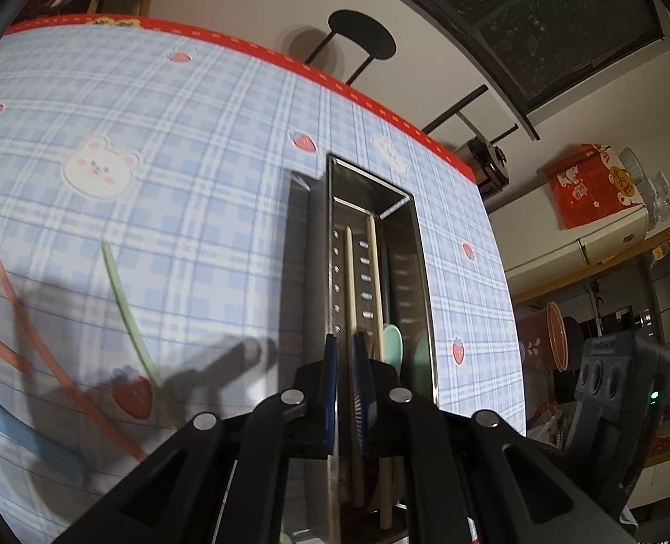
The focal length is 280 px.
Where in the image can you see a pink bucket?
[552, 342]

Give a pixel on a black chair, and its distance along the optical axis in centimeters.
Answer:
[362, 39], 65.7 centimeters

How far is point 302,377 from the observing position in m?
0.090

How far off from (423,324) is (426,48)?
115.8 cm

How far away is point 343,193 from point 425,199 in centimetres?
15.5

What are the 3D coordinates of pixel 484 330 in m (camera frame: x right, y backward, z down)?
(0.196, -0.325, 0.078)

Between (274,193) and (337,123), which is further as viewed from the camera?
(337,123)

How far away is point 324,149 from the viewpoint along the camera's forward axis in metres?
0.266

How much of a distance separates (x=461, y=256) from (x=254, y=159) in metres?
0.286

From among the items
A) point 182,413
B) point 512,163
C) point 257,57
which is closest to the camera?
point 182,413

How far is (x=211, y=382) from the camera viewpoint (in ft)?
0.460

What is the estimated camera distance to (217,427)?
0.062 m

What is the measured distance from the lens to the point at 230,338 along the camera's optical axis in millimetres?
157

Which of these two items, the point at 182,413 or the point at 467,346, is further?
the point at 467,346

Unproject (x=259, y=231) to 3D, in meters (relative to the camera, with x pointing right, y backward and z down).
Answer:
(-0.054, -0.193, -0.029)

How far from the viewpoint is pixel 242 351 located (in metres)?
0.158

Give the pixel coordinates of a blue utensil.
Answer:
(27, 437)

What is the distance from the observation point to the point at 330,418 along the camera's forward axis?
7.2cm

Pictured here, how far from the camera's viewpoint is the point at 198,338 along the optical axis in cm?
14.6

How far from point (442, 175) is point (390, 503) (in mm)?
442
